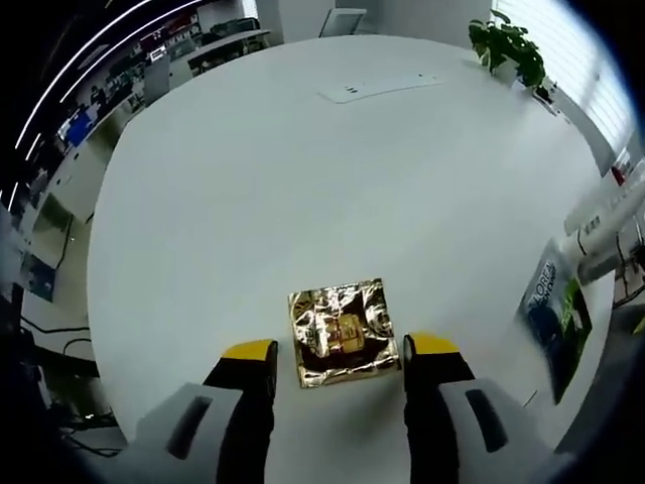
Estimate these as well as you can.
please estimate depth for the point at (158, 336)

12.5 centimeters

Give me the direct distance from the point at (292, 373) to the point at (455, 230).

16.5 centimeters

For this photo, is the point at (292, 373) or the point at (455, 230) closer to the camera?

the point at (292, 373)

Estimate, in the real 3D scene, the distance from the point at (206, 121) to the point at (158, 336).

31.1 centimeters

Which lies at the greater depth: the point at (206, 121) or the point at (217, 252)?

the point at (206, 121)

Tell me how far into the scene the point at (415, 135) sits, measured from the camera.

21.2 centimeters

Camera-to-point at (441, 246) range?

15.1 centimeters

